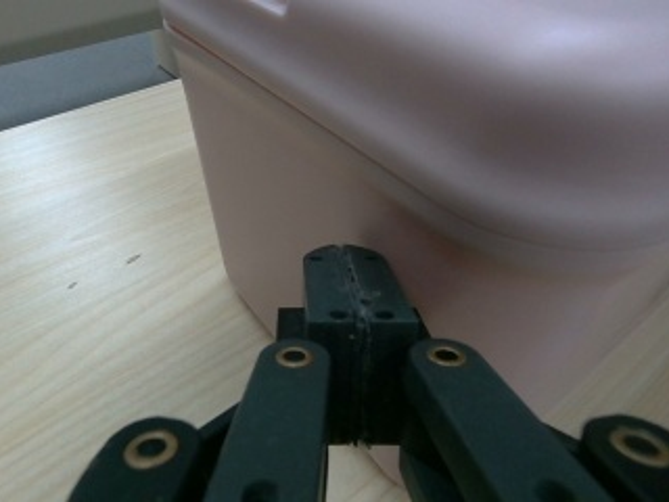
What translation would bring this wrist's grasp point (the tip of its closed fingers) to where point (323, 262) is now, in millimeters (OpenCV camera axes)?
(-5, -5, -10)

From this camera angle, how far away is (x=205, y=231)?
260mm

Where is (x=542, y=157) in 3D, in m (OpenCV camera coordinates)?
(0.030, -0.014, 0.068)

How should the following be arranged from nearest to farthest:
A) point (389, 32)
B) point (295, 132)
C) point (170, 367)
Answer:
point (389, 32)
point (295, 132)
point (170, 367)

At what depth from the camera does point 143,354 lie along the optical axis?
19.9 centimetres

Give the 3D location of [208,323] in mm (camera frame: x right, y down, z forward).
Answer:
(-61, 34, 213)

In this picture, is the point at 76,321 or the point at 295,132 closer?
the point at 295,132

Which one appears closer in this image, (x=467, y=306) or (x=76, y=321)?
(x=467, y=306)

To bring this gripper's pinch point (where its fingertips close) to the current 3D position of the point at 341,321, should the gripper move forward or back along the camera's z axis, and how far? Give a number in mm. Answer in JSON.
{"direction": "back", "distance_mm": 35}

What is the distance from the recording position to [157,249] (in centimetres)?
24.7

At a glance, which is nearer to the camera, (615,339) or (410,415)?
(410,415)

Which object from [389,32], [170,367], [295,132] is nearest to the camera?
[389,32]

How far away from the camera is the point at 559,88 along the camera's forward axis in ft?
0.21

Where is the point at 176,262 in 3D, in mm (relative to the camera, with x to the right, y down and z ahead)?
(-86, 6, 241)

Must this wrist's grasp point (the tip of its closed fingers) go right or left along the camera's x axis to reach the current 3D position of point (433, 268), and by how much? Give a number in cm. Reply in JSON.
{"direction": "right", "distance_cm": 1.7}

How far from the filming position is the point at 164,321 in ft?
0.70

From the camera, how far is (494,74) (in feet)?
0.22

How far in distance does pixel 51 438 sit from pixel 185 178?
0.18m

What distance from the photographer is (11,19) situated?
1.15 metres

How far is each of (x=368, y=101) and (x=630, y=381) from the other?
0.614 ft

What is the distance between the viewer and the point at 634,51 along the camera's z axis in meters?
0.06

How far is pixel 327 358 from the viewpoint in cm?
7.0

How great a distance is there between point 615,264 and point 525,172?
0.02 m

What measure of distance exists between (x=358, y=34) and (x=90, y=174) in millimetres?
277

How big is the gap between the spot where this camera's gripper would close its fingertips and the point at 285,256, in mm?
57

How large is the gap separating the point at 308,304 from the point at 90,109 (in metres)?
0.37
